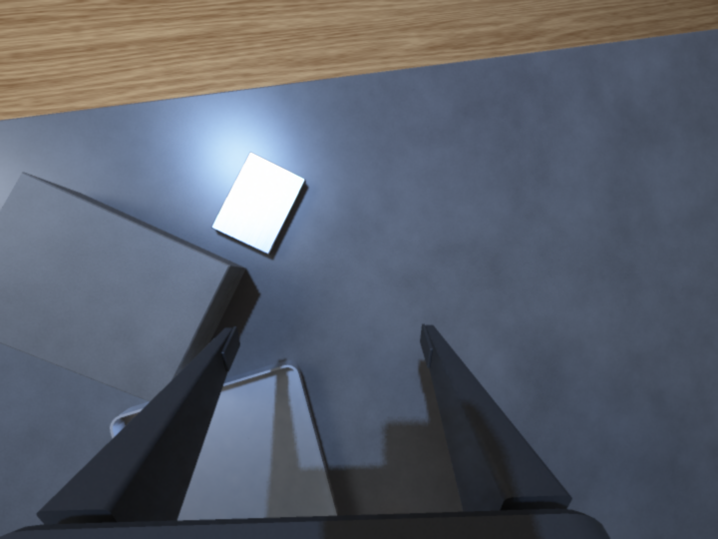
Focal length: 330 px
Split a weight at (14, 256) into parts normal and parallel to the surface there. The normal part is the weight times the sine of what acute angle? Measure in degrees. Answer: around 90 degrees
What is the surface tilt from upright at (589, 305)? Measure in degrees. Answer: around 90 degrees
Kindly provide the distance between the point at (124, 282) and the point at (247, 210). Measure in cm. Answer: around 9 centimetres
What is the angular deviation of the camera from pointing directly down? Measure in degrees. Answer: around 8 degrees
